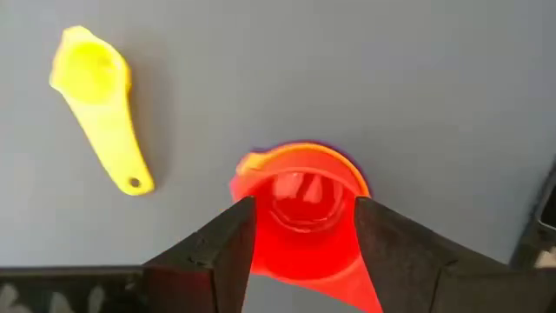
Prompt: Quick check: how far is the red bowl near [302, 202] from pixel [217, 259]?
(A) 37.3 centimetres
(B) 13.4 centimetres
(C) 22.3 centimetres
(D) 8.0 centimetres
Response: (B)

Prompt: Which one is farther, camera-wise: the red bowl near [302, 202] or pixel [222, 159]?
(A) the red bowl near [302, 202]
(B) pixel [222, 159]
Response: (B)

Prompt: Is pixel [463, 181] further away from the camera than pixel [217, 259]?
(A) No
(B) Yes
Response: (B)

